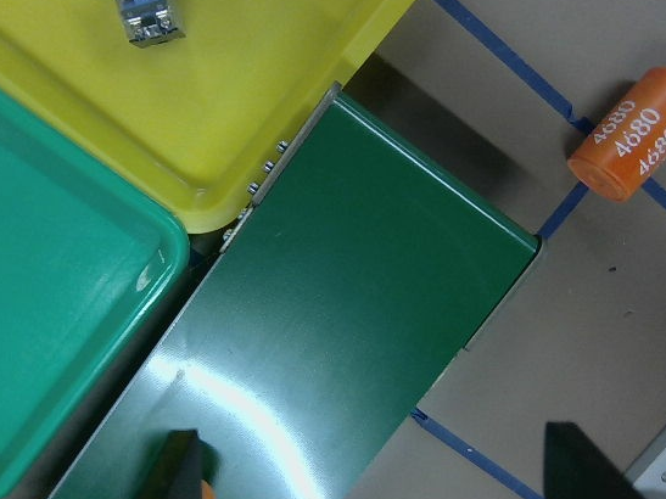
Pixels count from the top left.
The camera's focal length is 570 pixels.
Operator: Estimate depth: the point at column 87, row 388.
A) 0.37 m B) 0.59 m C) 0.24 m
Robot: A
Operator: Please tell me the depth of the point at column 546, row 359 as seen from the camera.
A) 1.91 m B) 0.43 m C) 0.91 m
Robot: B
Operator: Is the point at column 233, row 263 less than 0.1 m away from where the picture was taken?
A) Yes B) No
Robot: B
Operator: Next, the distance between the point at column 87, row 388 and the point at column 296, row 160.
A) 0.10 m B) 0.21 m
Robot: B
Operator: Tell me the distance between the camera and the point at column 296, row 160.
A) 0.16 m B) 0.61 m C) 0.31 m
Robot: C
Operator: Can you tell how far the point at column 381, row 180 is from the camera?
A) 0.32 m B) 0.22 m
Robot: A
